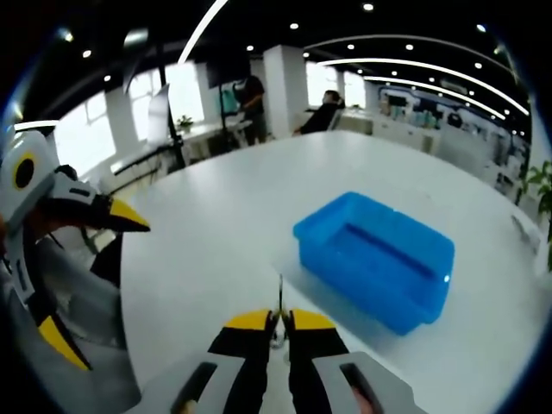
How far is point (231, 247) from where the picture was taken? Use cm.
about 25.5 cm

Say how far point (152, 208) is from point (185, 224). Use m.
about 0.167 m

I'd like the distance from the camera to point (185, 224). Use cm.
about 31.3 cm

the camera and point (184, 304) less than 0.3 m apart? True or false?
true

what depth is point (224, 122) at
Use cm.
about 156.3 cm

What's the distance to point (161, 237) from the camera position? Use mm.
about 286 mm

